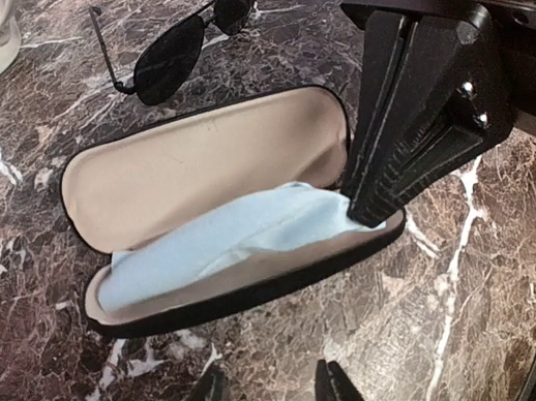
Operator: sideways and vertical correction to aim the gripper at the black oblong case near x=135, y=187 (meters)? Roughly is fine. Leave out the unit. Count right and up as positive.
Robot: -0.07, +0.02
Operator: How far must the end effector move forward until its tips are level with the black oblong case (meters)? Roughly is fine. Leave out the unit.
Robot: 0.10
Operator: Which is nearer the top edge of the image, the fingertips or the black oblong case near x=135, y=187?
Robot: the black oblong case near x=135, y=187
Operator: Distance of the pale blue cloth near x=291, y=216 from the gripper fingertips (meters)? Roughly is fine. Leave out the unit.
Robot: 0.06
